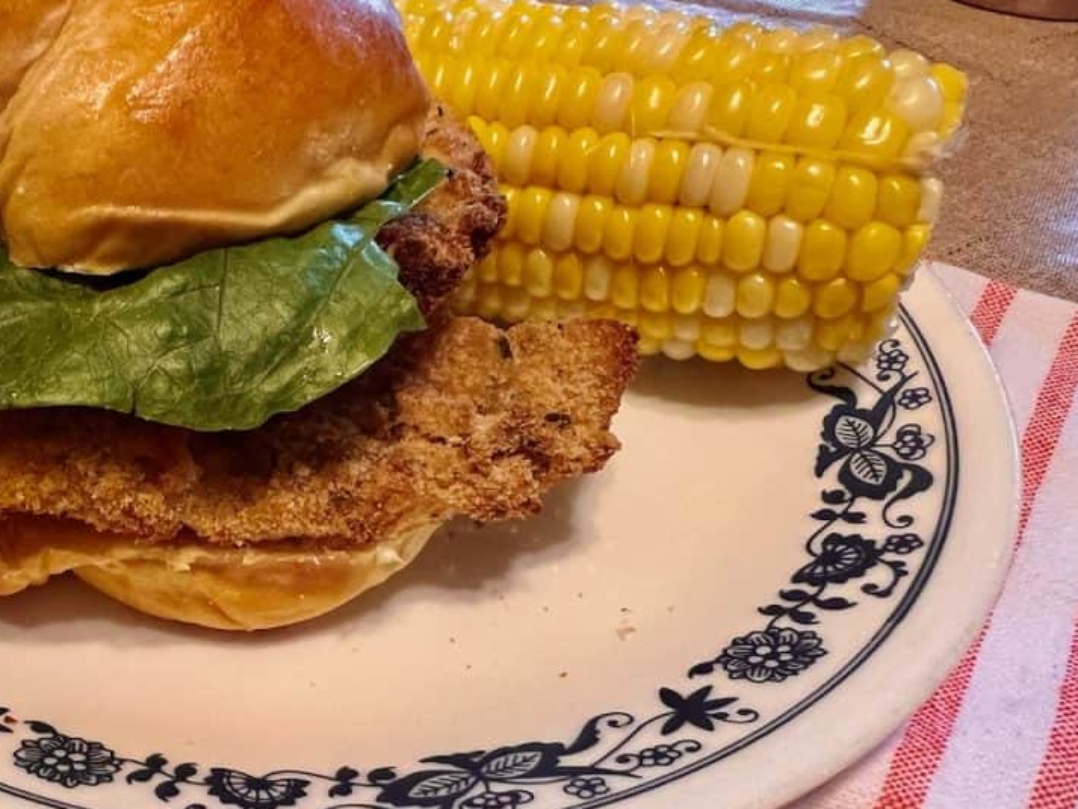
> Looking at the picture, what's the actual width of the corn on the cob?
2.4 inches or so.
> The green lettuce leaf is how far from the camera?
That's 11.0 inches.
